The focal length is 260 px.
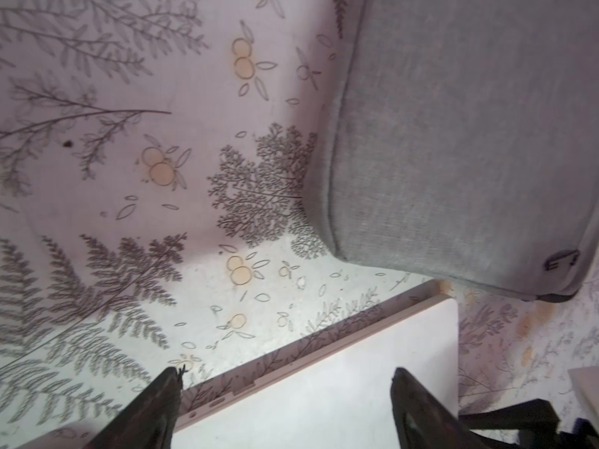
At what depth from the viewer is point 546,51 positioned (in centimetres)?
15.7

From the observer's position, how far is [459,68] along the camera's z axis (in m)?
0.131

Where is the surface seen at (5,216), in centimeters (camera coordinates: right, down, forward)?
(-11.1, -0.3, 9.3)

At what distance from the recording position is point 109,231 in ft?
0.352

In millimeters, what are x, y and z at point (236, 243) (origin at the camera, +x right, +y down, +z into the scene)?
(-33, 9, 131)

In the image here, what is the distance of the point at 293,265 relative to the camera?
0.146 meters

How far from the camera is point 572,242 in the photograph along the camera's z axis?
20.8 cm

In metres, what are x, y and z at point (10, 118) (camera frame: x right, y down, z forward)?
(-0.106, -0.036, 0.090)

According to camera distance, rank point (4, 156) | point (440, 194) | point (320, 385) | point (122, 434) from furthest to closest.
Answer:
point (320, 385)
point (440, 194)
point (4, 156)
point (122, 434)

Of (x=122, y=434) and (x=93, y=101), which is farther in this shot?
(x=93, y=101)

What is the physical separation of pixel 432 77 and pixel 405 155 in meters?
0.037

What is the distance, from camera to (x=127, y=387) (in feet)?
0.386

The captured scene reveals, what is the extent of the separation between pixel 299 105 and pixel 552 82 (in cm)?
16.0

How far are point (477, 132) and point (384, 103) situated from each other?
2.51 inches

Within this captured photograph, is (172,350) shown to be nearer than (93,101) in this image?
No

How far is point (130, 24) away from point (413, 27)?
0.394 ft

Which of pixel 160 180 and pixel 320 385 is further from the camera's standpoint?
pixel 320 385

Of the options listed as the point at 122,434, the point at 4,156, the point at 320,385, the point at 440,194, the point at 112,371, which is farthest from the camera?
the point at 320,385

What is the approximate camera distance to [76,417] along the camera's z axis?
0.110 meters

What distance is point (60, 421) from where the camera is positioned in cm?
10.8

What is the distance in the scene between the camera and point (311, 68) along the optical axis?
13.5 cm

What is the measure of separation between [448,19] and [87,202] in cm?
18.0

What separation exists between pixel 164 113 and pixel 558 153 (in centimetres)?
24.3
